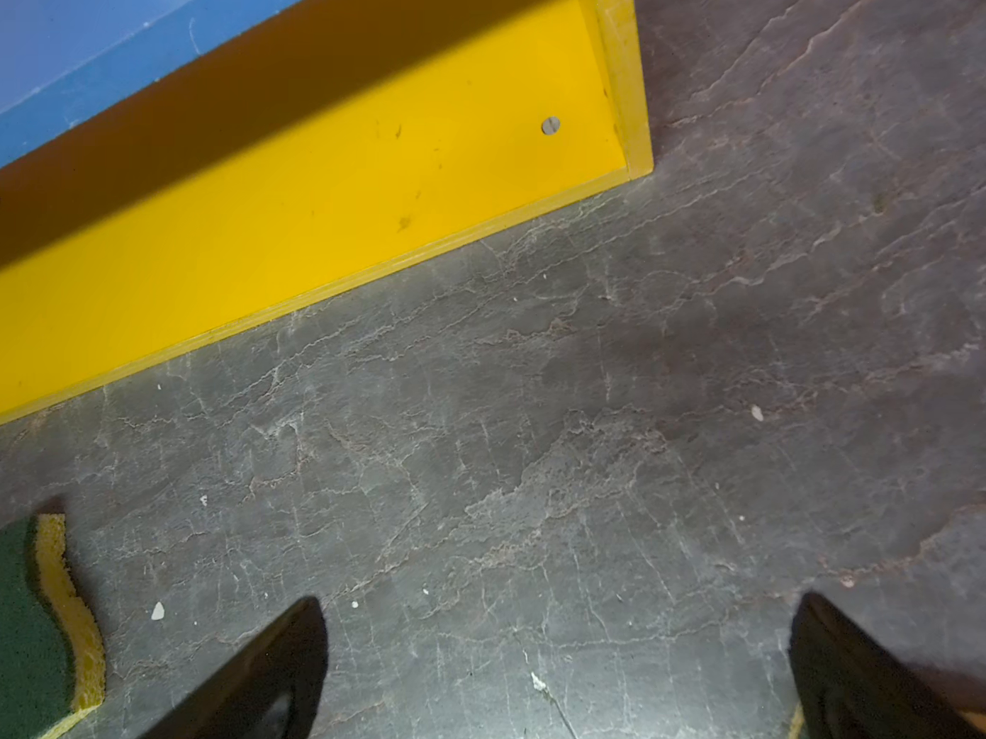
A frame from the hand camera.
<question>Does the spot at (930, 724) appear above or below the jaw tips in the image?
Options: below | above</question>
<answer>below</answer>
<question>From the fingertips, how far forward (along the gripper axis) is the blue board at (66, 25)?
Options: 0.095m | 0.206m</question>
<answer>0.095m</answer>
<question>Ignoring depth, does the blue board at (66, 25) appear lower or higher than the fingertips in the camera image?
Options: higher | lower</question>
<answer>higher</answer>
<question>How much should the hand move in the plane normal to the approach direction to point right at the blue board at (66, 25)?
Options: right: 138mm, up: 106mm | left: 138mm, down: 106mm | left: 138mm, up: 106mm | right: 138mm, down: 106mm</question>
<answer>left: 138mm, up: 106mm</answer>
